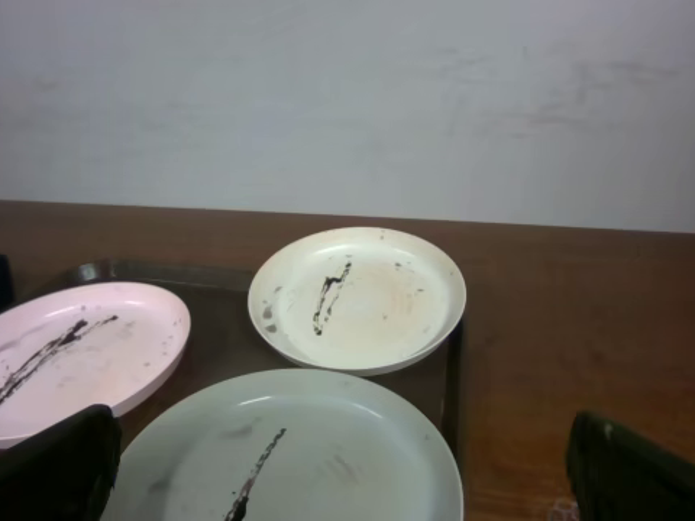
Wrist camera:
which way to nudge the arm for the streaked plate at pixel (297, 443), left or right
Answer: left
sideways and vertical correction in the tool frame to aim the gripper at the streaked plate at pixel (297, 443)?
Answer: Left: 2.9cm / down: 16.3cm
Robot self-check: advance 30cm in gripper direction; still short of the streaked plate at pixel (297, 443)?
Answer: Nope
